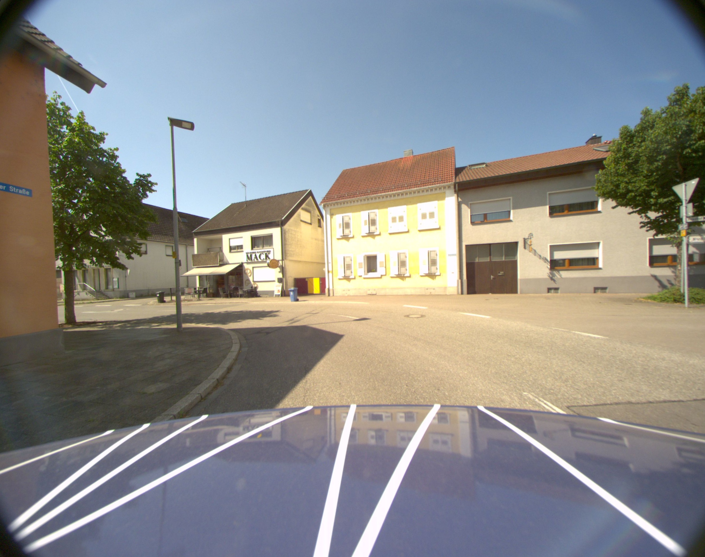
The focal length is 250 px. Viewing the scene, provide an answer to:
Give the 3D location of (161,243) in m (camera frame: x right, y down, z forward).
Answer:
(-24.34, -4.73, 31.34)

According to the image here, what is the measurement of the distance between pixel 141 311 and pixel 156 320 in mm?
6451

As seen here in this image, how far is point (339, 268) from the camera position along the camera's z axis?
19166 millimetres

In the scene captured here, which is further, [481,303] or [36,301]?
[481,303]

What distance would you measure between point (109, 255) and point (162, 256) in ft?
84.1

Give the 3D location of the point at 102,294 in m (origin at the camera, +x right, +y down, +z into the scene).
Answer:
(-27.93, 1.48, 27.55)

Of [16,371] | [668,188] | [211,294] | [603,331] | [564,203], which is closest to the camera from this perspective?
[16,371]

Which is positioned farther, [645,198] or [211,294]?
[211,294]

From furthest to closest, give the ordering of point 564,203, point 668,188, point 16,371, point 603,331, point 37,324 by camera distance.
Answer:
point 564,203 > point 668,188 > point 603,331 > point 37,324 > point 16,371

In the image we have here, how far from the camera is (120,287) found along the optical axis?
27338 millimetres

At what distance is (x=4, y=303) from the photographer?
4.47 metres

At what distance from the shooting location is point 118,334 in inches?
316

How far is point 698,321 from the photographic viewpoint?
6.77 metres

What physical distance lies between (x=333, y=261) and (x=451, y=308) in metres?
10.5

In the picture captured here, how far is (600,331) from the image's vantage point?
6.28m

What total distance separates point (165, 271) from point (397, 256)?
30706 mm

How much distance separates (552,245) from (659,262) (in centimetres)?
477

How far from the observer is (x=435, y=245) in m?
16.5

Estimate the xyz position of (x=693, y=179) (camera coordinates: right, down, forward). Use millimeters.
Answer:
(12640, -3788, 9212)

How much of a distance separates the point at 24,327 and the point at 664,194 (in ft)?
63.1

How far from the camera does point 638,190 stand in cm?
995

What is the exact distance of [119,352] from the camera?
5.69 m

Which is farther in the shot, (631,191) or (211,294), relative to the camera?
(211,294)
